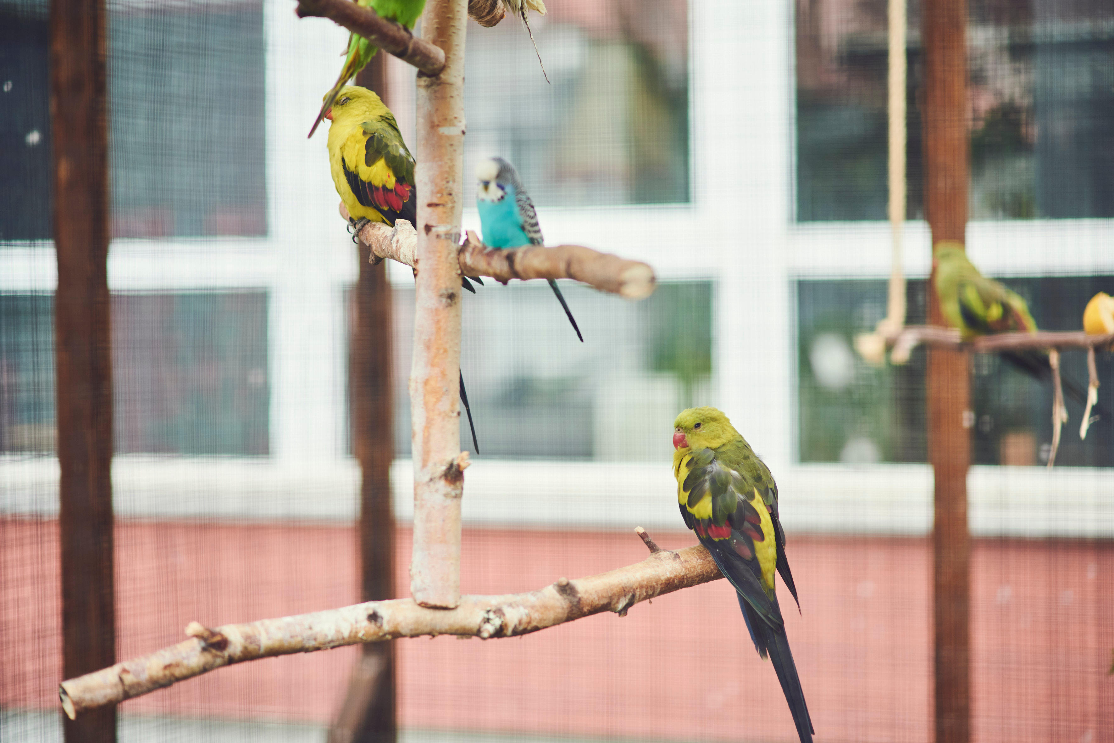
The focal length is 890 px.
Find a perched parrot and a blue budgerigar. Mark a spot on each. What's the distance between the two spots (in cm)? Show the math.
Perched parrot: pixel (374, 174), depth ≈ 93.5 cm
Blue budgerigar: pixel (509, 215), depth ≈ 74.8 cm
Gap across the image ≈ 16.9 cm
Depth gap = 93.5 - 74.8 = 18.7 cm
Total distance = √(gap across the image² + depth gap²) = √(16.9² + 18.7²) = 25.2 cm
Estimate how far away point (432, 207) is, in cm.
68.1
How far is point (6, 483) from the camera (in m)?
1.19
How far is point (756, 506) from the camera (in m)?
0.88
